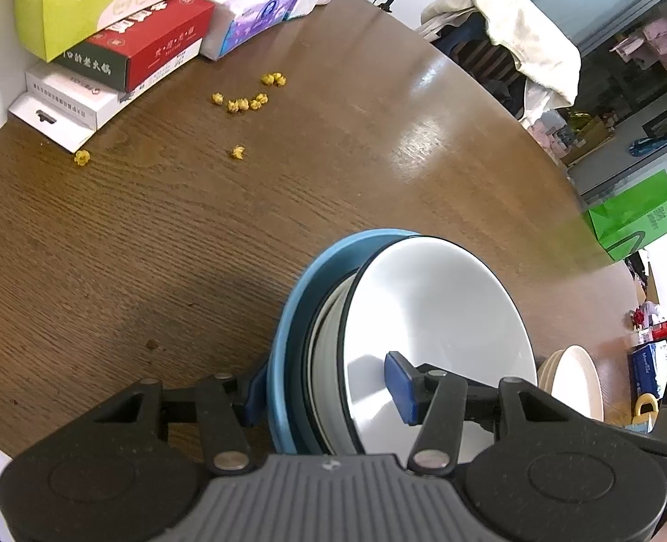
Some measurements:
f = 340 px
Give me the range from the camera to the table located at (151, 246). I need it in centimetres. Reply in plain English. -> The table located at (151, 246) has a depth from the camera of 19.2 cm.
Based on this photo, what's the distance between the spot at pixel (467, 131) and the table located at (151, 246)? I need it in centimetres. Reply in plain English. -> Going straight from the spot at pixel (467, 131) to the table located at (151, 246) covers 46.1 cm.
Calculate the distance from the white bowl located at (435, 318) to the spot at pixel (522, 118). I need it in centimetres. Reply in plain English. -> The real-world distance between the white bowl located at (435, 318) and the spot at pixel (522, 118) is approximately 149.1 cm.
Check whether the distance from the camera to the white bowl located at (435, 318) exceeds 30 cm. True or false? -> false
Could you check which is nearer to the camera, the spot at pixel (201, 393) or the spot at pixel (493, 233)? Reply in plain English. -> Looking at the spot at pixel (201, 393) and the spot at pixel (493, 233), what sits nearer the lens is the spot at pixel (201, 393).
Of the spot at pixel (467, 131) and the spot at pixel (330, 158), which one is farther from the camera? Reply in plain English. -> Comparing how far the spot at pixel (330, 158) and the spot at pixel (467, 131) are from the camera, the farther is the spot at pixel (467, 131).
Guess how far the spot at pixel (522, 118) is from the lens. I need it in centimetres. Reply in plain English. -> Along the camera's viewing axis, the spot at pixel (522, 118) is 123.5 cm out.
